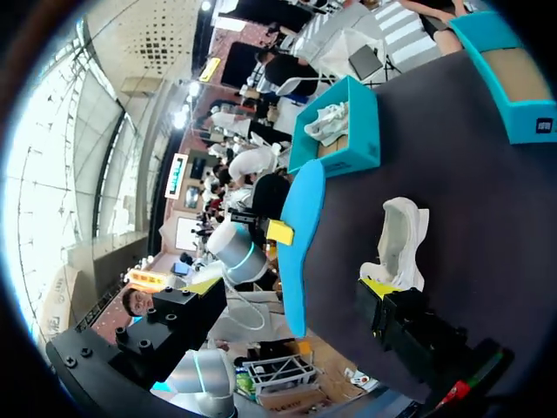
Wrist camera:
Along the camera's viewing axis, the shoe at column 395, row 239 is 373 mm out.
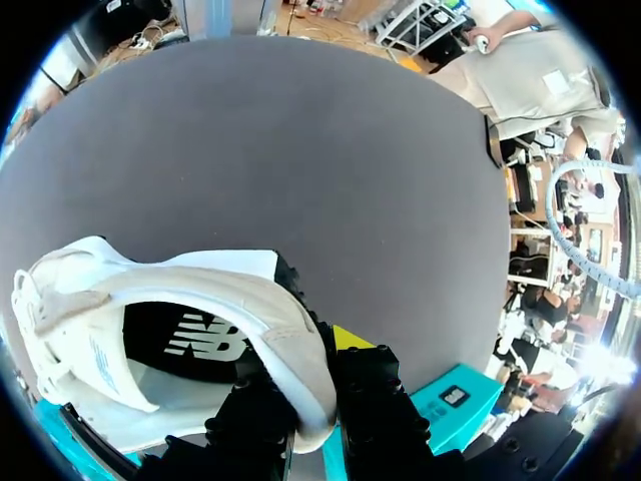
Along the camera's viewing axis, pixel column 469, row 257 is 342 mm out.
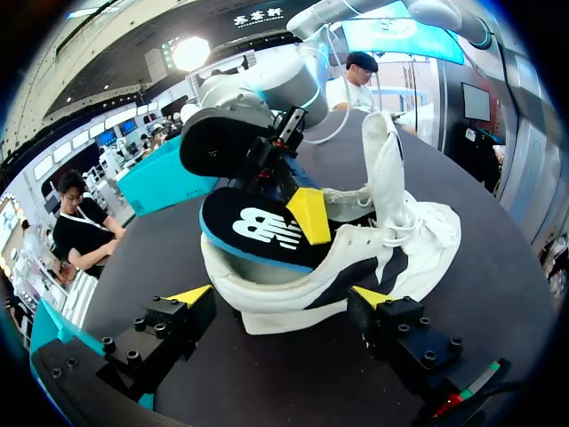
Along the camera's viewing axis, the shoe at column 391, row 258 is 132 mm out.
